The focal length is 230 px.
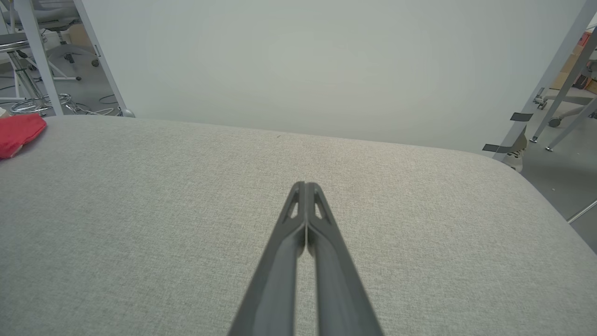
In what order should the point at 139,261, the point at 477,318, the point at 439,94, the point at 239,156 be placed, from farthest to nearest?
the point at 439,94 > the point at 239,156 > the point at 139,261 > the point at 477,318

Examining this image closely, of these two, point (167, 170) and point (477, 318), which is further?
point (167, 170)

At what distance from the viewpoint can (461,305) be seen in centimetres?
20.9

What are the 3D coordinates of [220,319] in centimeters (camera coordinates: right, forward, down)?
(-6.6, 19.2, 13.0)

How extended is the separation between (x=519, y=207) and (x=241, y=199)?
1.306 feet

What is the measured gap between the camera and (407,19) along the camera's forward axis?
480 millimetres

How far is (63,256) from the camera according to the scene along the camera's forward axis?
22.8 centimetres

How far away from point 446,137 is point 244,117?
0.59 meters

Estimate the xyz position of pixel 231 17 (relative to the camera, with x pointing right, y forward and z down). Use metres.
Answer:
(-0.165, 0.556, -0.365)

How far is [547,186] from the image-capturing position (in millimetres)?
1098

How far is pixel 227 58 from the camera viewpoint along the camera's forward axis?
2.034 feet

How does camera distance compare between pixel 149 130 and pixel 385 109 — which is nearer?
pixel 149 130

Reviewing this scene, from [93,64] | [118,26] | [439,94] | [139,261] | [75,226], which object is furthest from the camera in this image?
[93,64]

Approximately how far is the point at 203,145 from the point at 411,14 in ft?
1.64

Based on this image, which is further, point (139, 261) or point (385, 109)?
point (385, 109)

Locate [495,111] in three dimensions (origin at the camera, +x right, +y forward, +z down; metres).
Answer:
(0.484, 0.550, -0.135)

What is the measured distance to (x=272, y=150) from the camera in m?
0.40

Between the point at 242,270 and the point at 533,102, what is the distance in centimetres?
72.1

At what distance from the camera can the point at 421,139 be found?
0.64m

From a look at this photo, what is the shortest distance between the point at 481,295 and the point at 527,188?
0.27 m

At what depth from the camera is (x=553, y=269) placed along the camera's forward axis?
0.24 meters

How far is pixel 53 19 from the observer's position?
178.9cm

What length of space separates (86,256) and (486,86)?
77.3cm
